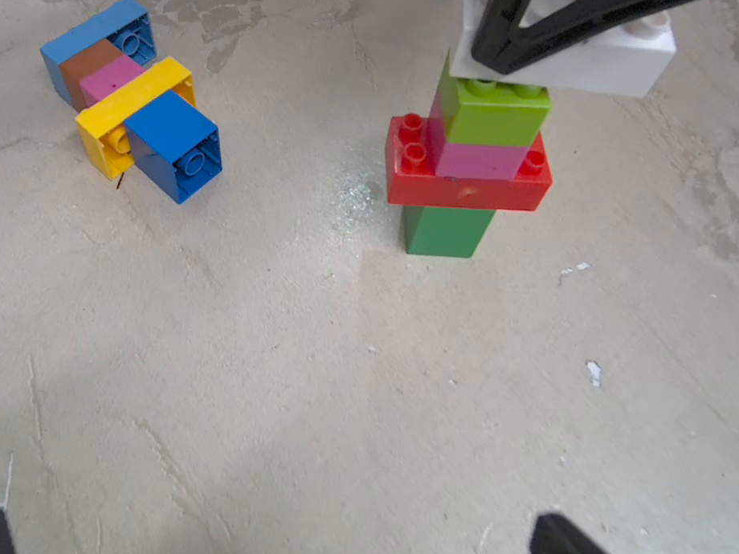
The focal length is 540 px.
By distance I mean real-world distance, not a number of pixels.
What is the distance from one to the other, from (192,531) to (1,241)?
0.517 feet

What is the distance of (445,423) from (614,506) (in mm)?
65

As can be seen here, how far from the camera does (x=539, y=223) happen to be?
0.286m

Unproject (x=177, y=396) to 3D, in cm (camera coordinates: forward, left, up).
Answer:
(21.7, 8.0, -4.6)

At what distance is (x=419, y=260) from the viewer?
26.5cm

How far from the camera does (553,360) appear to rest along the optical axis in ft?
0.824

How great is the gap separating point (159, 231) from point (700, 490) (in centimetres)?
24.5

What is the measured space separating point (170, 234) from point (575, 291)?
0.192 meters

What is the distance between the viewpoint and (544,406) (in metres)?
0.241

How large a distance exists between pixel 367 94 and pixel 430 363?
0.154m

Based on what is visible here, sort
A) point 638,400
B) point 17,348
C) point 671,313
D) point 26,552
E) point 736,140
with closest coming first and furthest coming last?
point 26,552 → point 17,348 → point 638,400 → point 671,313 → point 736,140

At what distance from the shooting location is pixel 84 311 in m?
0.226

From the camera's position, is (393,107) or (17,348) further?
(393,107)

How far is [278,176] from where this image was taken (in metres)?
0.276

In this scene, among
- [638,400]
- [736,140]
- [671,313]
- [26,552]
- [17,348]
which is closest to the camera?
[26,552]

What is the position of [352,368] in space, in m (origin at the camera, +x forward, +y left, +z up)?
(0.234, 0.010, -0.036)

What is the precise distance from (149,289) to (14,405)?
0.070 m

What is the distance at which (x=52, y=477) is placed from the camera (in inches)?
7.68

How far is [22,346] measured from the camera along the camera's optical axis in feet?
0.705

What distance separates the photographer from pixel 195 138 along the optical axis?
0.242 meters

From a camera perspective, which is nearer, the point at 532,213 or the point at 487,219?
the point at 487,219

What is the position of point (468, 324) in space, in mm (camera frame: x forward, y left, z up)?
(253, -41, -19)

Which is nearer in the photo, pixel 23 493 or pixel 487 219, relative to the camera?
pixel 23 493
